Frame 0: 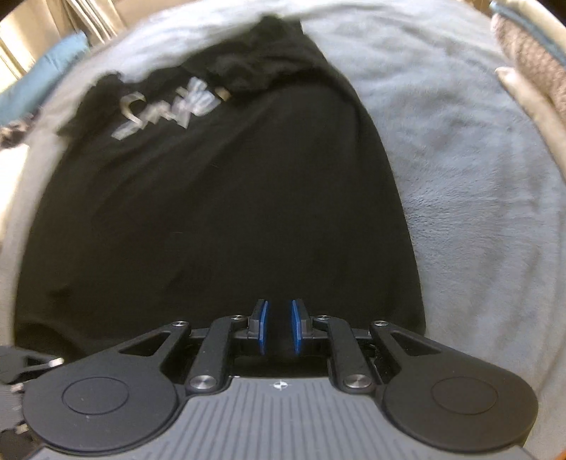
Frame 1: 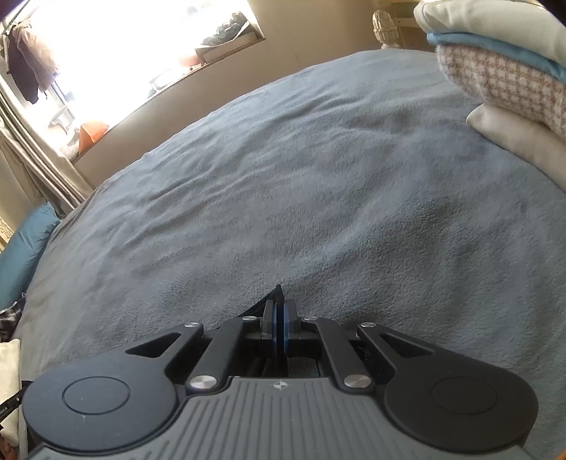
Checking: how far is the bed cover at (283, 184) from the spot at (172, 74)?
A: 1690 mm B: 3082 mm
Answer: A: 1690 mm
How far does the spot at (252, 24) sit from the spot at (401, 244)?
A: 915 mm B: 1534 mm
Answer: B: 1534 mm
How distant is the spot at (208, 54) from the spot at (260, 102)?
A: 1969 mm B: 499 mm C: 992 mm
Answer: C: 992 mm
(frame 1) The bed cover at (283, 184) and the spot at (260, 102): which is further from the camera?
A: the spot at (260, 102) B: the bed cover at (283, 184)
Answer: A: the spot at (260, 102)
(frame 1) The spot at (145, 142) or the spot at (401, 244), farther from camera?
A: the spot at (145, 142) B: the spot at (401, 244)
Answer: A: the spot at (145, 142)
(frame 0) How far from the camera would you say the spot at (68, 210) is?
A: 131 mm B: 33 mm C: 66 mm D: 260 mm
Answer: D: 260 mm
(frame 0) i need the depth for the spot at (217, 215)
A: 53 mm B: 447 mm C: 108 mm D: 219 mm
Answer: D: 219 mm
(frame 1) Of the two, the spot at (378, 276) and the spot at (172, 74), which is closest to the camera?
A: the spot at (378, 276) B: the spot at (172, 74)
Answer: A: the spot at (378, 276)
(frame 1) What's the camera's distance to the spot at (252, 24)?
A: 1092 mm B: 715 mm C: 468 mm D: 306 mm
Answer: A: 1092 mm
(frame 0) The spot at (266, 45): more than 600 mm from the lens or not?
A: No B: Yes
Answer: A: No
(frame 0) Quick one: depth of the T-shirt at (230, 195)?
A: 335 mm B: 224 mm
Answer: B: 224 mm
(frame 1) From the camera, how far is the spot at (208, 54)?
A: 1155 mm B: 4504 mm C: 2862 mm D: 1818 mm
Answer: A: 1155 mm
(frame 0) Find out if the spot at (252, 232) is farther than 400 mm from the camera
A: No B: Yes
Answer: A: No
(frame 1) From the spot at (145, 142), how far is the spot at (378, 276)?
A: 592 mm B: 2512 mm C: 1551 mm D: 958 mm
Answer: C: 1551 mm
